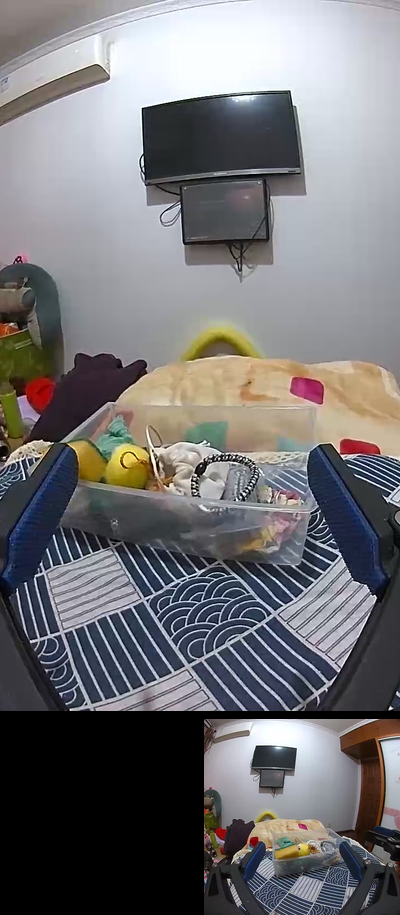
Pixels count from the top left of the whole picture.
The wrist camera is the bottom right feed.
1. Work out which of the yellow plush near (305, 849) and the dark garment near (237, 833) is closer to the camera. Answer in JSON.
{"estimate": "yellow plush"}
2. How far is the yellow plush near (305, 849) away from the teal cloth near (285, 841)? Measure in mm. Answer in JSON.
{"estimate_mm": 79}
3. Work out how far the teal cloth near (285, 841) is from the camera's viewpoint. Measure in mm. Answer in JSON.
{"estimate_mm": 298}
